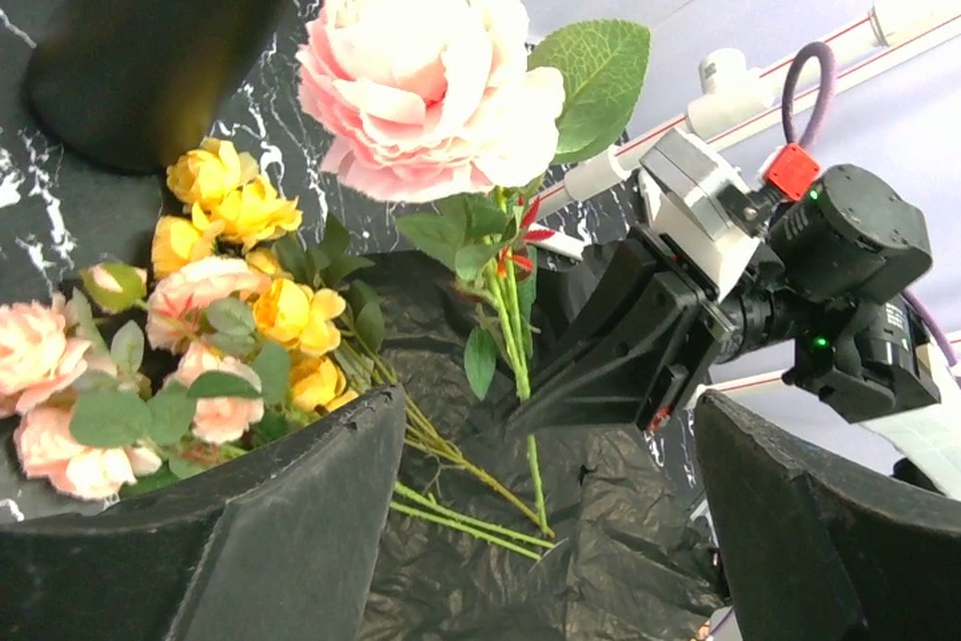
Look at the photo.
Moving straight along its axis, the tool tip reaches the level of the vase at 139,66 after 23.3 centimeters.
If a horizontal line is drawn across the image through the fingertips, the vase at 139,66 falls above it.
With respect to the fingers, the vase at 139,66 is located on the left.
